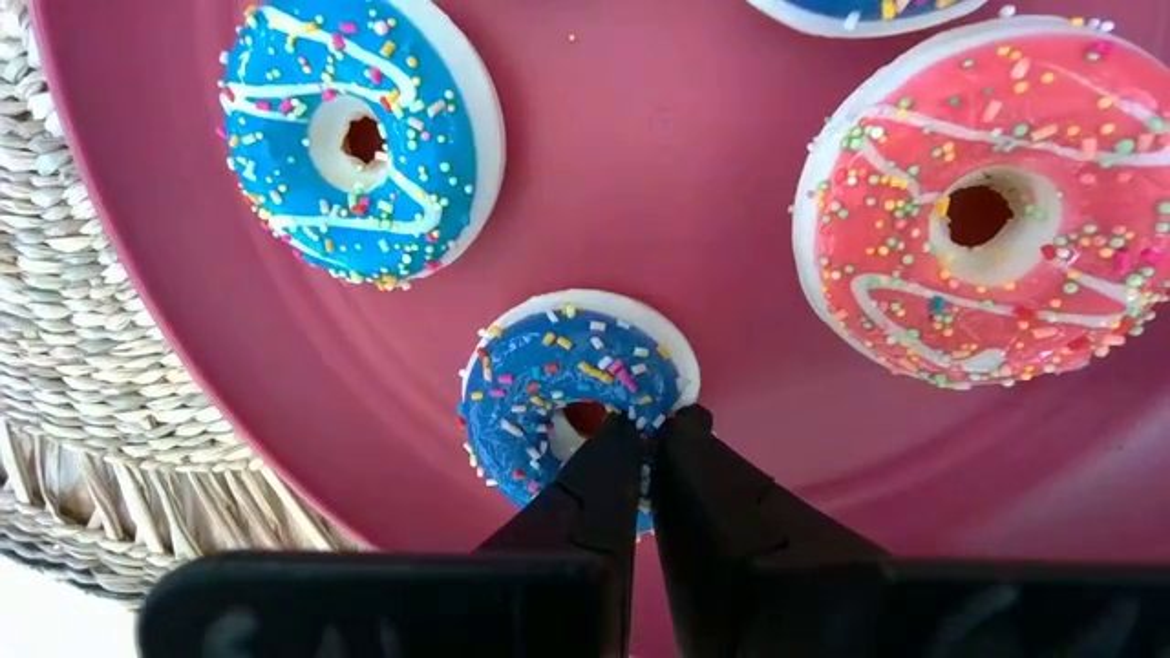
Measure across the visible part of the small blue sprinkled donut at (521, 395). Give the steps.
True span ~ 4.3 cm
Edge pixels: (468, 436), (668, 320)
Span in pixels = sqrt((668 - 468)**2 + (436 - 320)**2) = 231 px
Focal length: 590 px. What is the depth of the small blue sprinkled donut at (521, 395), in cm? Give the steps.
Distance from the camera = focal length * true span / span in pixels = 590 * 4.3 / 231 = 11.0 cm
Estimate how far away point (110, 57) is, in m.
0.100
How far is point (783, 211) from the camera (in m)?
0.094
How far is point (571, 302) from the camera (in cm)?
10.4
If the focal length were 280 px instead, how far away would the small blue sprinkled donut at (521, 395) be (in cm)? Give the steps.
Distance from the camera = focal length * true span / span in pixels = 280 * 4.3 / 231 = 5.2 cm
